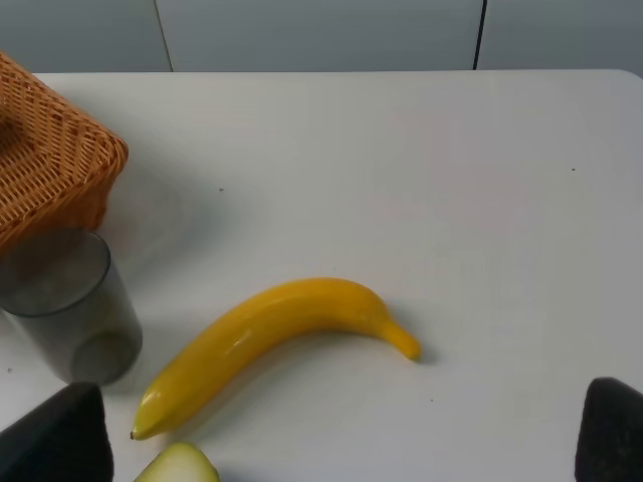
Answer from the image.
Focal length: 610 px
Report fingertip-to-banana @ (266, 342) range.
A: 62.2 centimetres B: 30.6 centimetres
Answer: B
